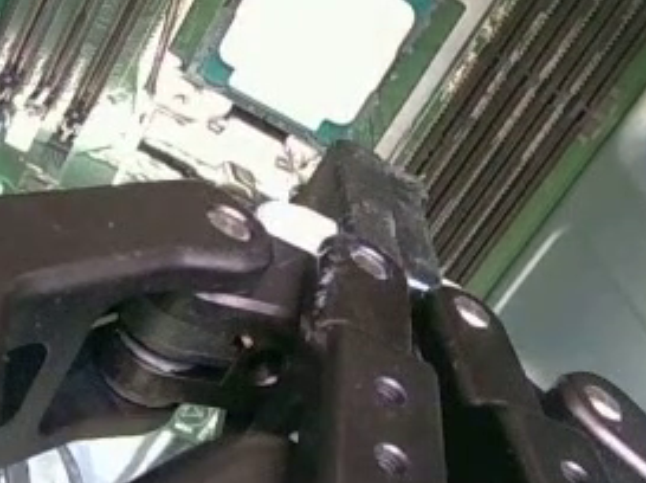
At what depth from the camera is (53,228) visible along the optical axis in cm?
9.5

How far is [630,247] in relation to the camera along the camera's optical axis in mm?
249

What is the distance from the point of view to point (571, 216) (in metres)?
0.284

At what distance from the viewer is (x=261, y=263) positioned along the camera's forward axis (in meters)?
0.115

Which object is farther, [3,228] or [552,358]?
[552,358]

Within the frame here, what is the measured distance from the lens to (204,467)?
0.080 m

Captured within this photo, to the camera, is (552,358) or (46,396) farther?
(552,358)

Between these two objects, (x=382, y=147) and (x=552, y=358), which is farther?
(x=382, y=147)

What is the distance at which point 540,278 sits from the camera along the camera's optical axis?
0.283 meters

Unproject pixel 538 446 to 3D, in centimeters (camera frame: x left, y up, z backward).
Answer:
(-2.2, -2.1, -9.7)

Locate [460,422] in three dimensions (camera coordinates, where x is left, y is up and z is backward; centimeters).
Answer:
(-1.6, -2.1, -10.7)

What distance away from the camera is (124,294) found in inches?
3.90

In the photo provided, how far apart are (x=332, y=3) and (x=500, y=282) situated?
105 millimetres

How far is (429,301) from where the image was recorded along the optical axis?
133 millimetres

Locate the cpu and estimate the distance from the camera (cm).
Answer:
[318,27], 25.6 cm

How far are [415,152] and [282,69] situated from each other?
0.048 metres

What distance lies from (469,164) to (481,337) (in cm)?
16.1
